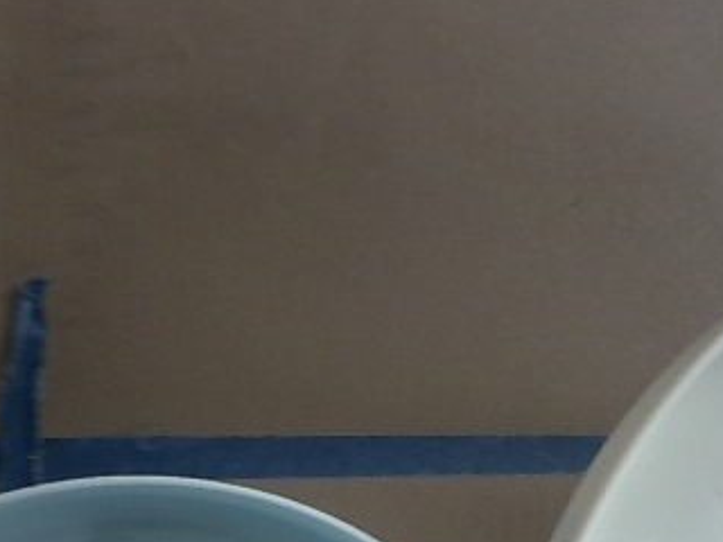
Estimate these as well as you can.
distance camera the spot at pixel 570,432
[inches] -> Depth: 10.5 inches.
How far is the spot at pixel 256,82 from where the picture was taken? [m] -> It's 0.262 metres away.
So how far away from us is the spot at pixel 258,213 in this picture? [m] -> About 0.257 metres.
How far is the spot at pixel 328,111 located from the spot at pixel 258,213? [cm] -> Straight line: 3.1 centimetres.
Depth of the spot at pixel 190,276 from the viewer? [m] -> 0.252 metres.
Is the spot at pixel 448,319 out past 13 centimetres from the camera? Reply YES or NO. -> YES
